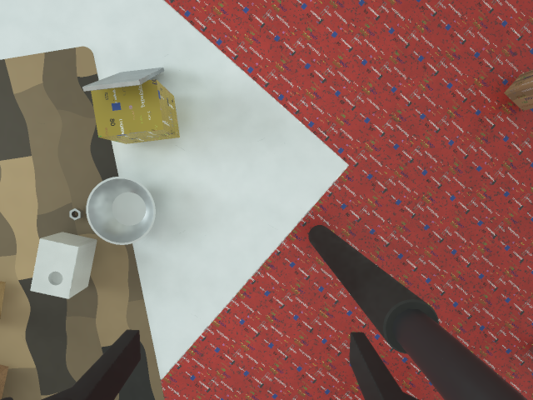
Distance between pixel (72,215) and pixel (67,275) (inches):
4
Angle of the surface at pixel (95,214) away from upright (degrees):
28
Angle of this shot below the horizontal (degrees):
85
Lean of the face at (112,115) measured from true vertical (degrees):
90
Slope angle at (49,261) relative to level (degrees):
0
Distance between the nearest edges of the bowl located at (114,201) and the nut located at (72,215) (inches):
1
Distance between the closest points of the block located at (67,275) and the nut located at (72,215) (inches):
1
